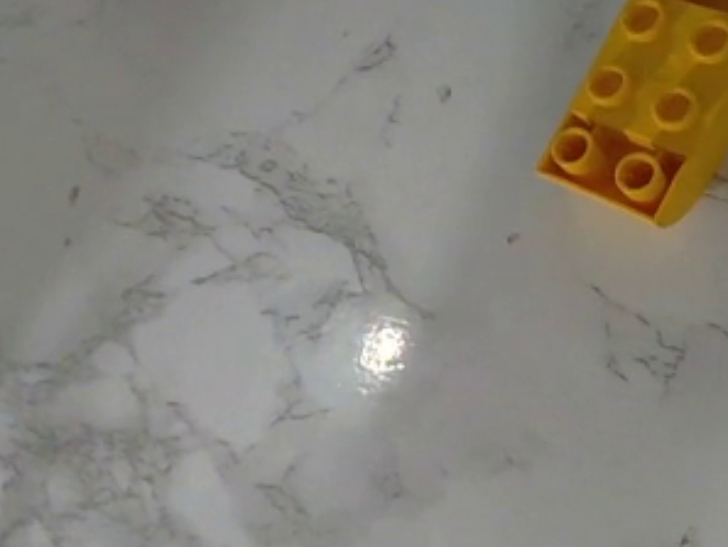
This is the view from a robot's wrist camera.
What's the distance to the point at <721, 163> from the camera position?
0.221 m.
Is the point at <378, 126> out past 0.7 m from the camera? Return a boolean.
False
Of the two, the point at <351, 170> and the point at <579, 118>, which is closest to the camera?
The point at <579, 118>.
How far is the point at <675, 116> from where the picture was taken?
0.209 m.
